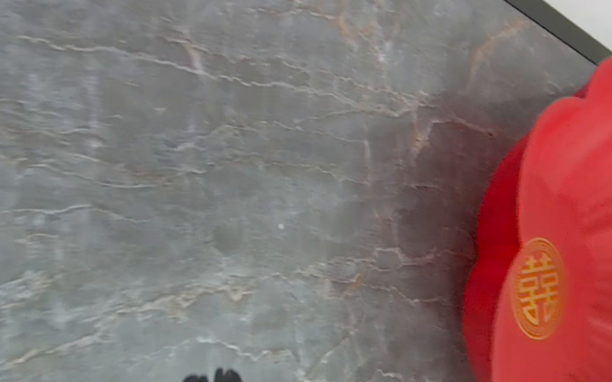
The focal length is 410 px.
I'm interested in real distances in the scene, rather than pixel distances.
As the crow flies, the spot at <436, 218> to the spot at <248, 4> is 154 mm.
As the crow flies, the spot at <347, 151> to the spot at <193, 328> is 110 mm.
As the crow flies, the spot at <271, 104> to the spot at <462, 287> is 159 mm.
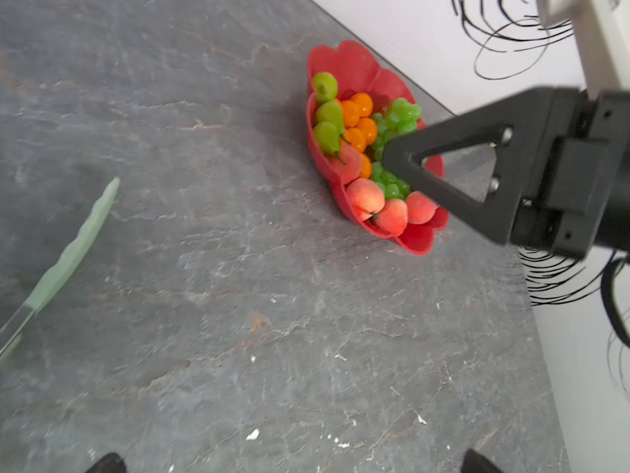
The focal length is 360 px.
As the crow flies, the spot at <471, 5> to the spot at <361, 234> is 423 mm.
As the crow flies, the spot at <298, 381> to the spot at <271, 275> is 92 mm.
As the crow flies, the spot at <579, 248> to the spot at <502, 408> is 467 mm.
